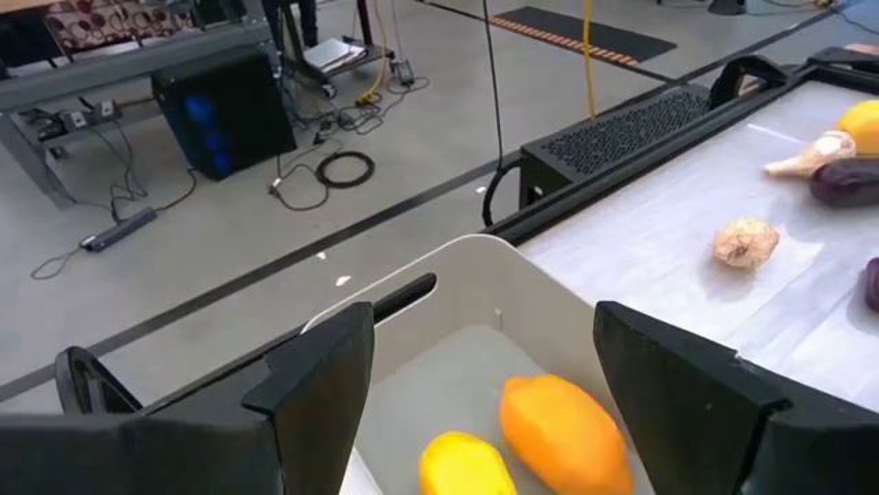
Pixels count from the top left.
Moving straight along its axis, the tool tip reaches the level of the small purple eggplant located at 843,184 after 283 millimeters.
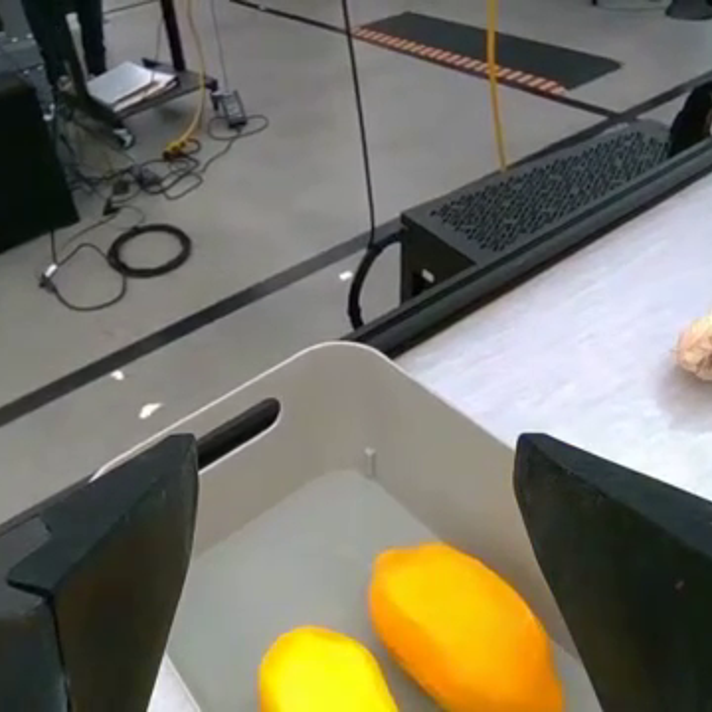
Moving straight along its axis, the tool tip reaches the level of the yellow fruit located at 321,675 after 75 millimeters.
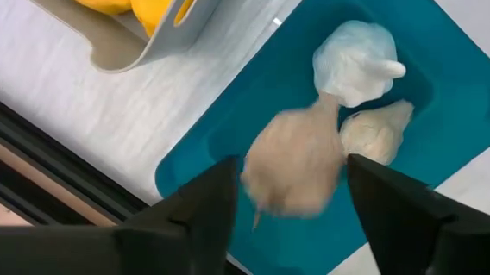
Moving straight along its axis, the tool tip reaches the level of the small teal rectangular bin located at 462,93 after 109 millimeters.
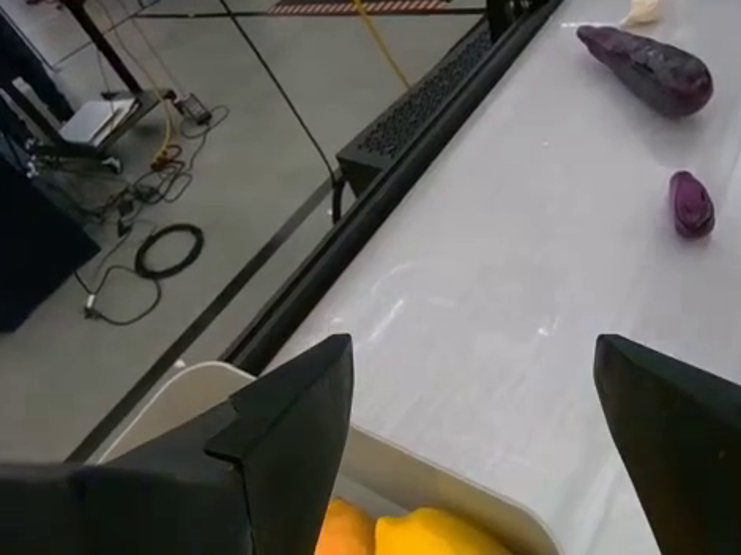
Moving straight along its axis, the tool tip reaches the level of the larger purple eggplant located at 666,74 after 311 millimeters.
